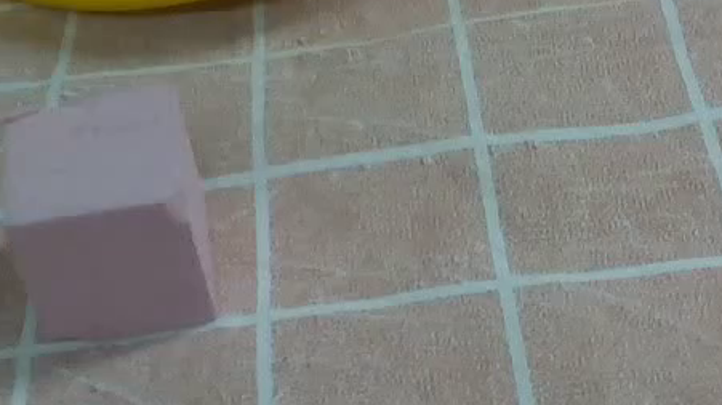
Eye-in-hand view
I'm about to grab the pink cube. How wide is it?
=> 1.5 inches
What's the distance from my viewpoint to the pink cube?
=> 10.5 inches
